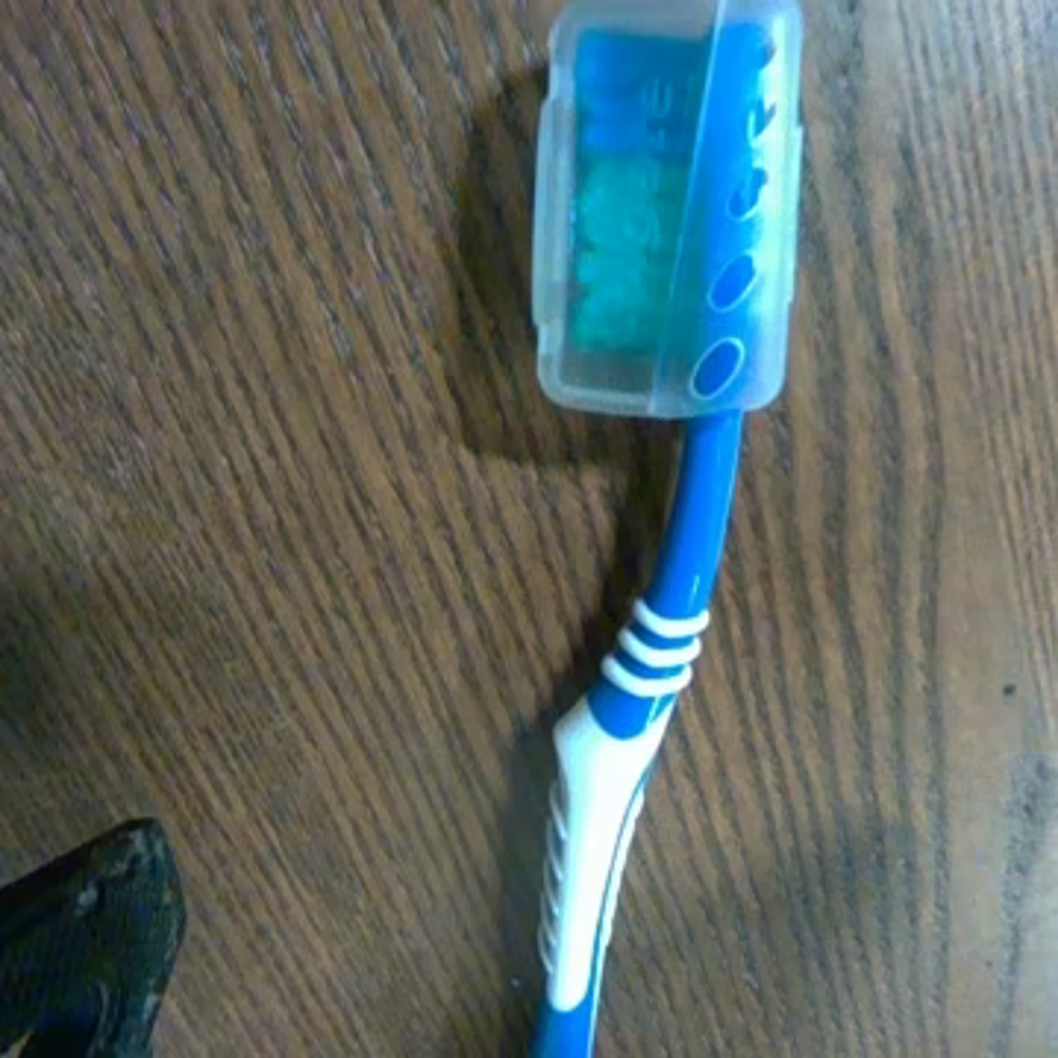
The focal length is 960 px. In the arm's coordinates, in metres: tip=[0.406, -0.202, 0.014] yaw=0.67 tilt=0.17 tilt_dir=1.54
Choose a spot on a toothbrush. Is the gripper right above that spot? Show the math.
Toothbrush: pixel (668, 151)
Spot straight below the gripper: (625, 807)
Offset right in the image ≈ 0.003 m
Offset up in the image ≈ 0.069 m
Image right, in the arm's axes = (cos(yaw), sin(yaw)) = (cos(0.67), sin(0.67)) = (0.784, 0.621)
Image up, in the arm's axes = (-sin(yaw), cos(yaw)) = (-0.621, 0.784)
Move = offset right × image right + offset up × image up = 0.003 × (0.784, 0.621) + 0.069 × (-0.621, 0.784) = (-0.040, 0.056) m
New position = tip + move = (0.406, -0.202) + (-0.040, 0.056) = (0.366, -0.146) m
Distance to move = √((-0.040)² + 0.056²) = 0.069 m
Lined up (within 0.02 m)? 0.069 ≥ 0.02, so no
